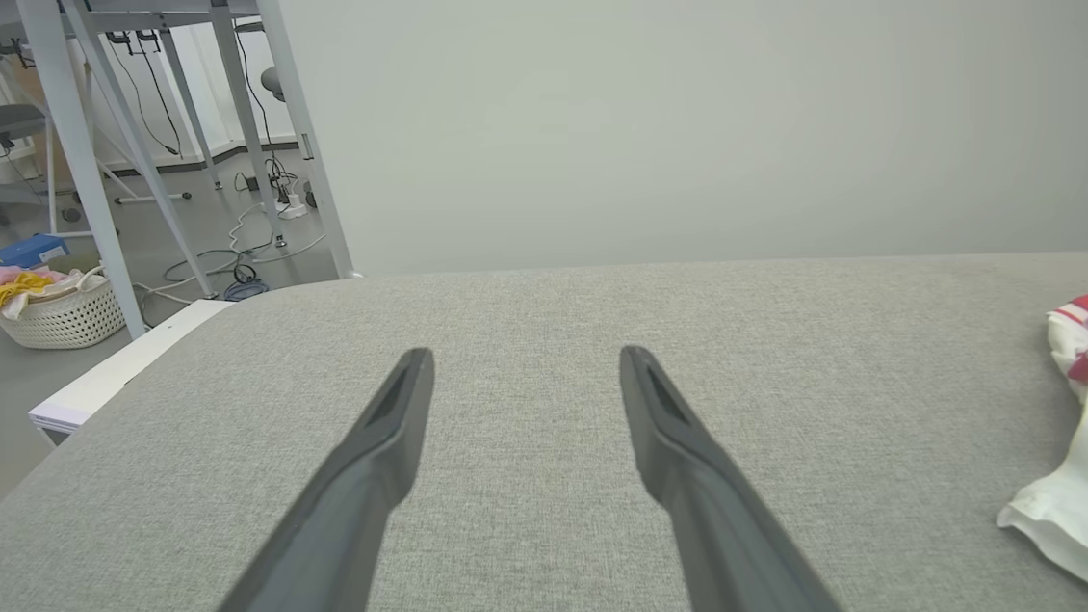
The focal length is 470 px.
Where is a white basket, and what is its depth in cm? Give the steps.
Position in the image: (72, 319)
Edge pixels: (51, 297), (72, 348)
Span in the image = √((72 - 51)² + (348 - 297)²) = 55 px
Actual span ≈ 13.3 cm
Depth = focal length × actual span / span in the image = 470 × 13.3 / 55 = 113.7 cm
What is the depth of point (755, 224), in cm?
63.7
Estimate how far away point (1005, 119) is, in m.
0.528
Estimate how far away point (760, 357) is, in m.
0.295
